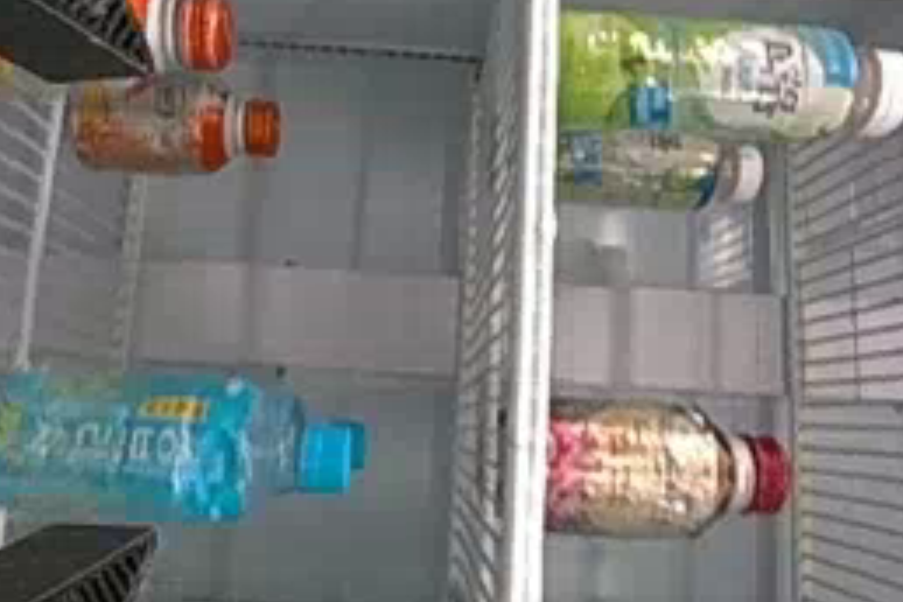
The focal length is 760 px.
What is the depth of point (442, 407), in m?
0.648
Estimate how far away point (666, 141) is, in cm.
49.2
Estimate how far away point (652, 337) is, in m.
0.642
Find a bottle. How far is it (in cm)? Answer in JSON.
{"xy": [722, 78], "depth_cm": 34.3}
